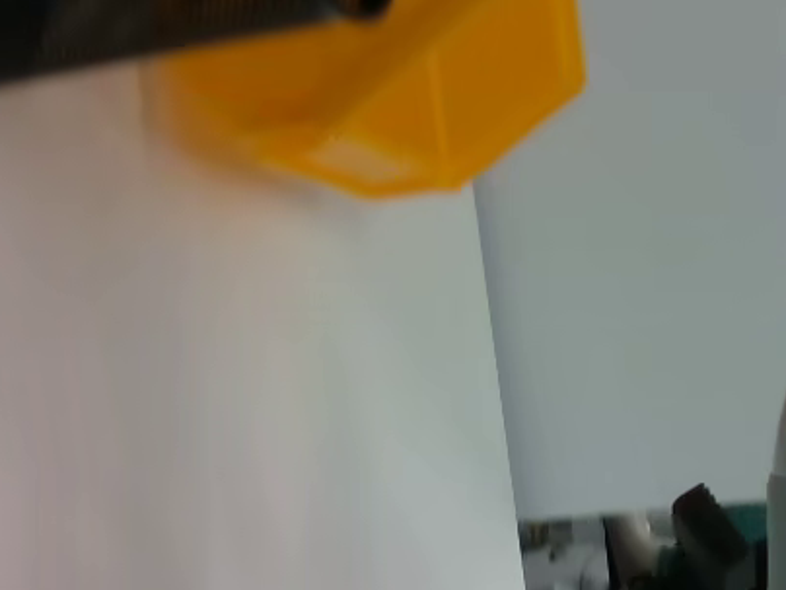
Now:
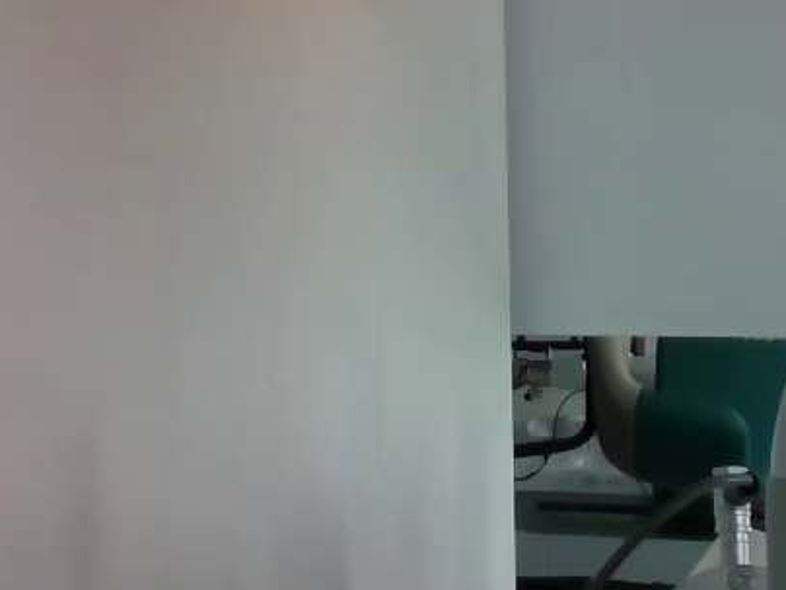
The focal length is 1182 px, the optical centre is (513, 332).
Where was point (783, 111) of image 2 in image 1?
[754, 281]
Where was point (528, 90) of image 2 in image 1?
[508, 285]
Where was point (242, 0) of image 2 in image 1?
[219, 279]
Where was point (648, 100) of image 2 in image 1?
[624, 283]
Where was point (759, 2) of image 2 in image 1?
[718, 183]
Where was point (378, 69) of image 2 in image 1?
[357, 304]
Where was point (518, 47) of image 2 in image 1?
[495, 246]
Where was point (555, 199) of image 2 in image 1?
[546, 385]
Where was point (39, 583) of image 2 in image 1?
out of view
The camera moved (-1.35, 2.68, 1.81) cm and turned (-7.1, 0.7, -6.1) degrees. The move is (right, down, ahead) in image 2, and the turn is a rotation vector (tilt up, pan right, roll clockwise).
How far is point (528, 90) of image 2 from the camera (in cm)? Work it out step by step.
Same point in image 1: (508, 285)
Lens distortion: small
With the camera's turn undone = (508, 285) rotated by (7.1, -0.7, 6.1) degrees = (506, 136)
Disparity in y = 136 - 90 = 46 px
Pixels from centre = 136 - 332 = -196 px
Depth = (focal length × move down - pixels from centre × move ahead) / disparity = (1182 × 2.68 - (-196) × 1.81) / 46 = (3167.76 - (-354.76)) / 46 = 3522.52 / 46 = 76.6 cm
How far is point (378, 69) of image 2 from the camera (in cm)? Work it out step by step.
Same point in image 1: (357, 304)
Lens distortion: small
With the camera's turn undone = (357, 304) rotated by (7.1, -0.7, 6.1) degrees = (352, 139)
Disparity in y = 139 - 69 = 70 px
Pixels from centre = 139 - 332 = -193 px
Depth = (focal length × move down - pixels from centre × move ahead) / disparity = (1182 × 2.68 - (-193) × 1.81) / 70 = (3167.76 - (-349.33)) / 70 = 3517.09 / 70 = 50.2 cm
